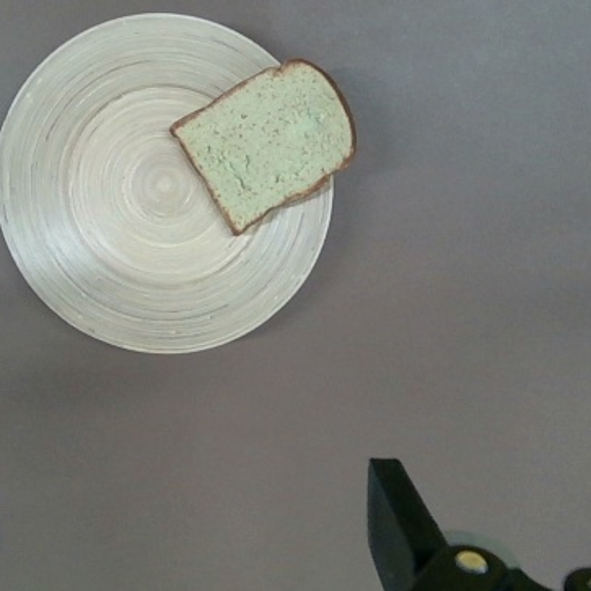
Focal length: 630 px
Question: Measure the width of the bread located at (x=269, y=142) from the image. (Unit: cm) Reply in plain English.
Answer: The width across the bread located at (x=269, y=142) works out to 13.8 centimeters.

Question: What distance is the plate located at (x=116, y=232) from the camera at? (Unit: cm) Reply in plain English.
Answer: In this image, the depth of the plate located at (x=116, y=232) is roughly 59.4 centimeters.

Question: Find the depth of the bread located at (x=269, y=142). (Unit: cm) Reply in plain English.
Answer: The estimated depth of the bread located at (x=269, y=142) from the camera is 53.8 centimeters.

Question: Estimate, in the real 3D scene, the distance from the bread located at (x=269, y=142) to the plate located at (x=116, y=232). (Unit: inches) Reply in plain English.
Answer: The bread located at (x=269, y=142) and the plate located at (x=116, y=232) are 6.6 inches apart.

